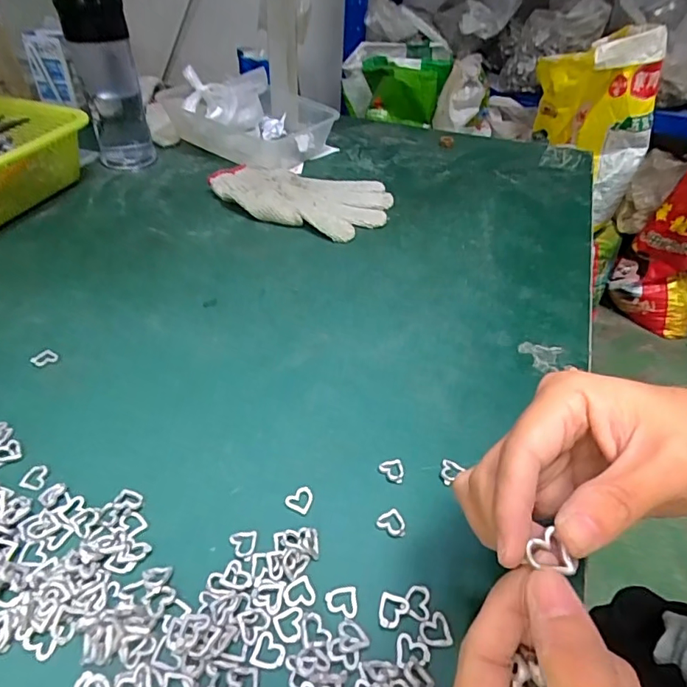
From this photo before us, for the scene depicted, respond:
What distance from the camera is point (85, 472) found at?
29.4cm

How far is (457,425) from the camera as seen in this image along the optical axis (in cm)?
33.0

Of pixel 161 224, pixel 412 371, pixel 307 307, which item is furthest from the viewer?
pixel 161 224

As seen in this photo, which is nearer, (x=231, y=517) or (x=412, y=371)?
(x=231, y=517)

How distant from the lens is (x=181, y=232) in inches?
20.13

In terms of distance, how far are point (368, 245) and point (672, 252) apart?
1.363m

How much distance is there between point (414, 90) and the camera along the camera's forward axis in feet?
4.710

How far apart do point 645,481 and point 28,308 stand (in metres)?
0.447

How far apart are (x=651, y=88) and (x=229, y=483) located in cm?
162.9

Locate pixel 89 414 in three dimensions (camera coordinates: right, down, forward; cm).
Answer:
(-17.1, 4.8, 32.9)

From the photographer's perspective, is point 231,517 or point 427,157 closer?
point 231,517

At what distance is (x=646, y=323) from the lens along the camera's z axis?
1620 mm

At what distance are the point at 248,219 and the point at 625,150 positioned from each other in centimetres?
132.2

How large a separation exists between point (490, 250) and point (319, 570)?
1.191 ft

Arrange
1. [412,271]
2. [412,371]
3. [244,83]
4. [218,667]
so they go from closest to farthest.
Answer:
[218,667]
[412,371]
[412,271]
[244,83]

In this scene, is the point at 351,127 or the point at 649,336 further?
the point at 649,336

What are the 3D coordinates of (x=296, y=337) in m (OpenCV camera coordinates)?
(-0.038, -0.005, 0.393)

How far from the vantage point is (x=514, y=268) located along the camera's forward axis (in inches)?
18.41

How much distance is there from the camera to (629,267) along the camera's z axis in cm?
157.5

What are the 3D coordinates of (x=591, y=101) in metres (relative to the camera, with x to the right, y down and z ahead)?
(0.708, -0.691, 1.394)

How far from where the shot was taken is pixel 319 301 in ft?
1.404

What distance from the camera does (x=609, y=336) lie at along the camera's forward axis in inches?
62.15

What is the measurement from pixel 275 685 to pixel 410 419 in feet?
0.561
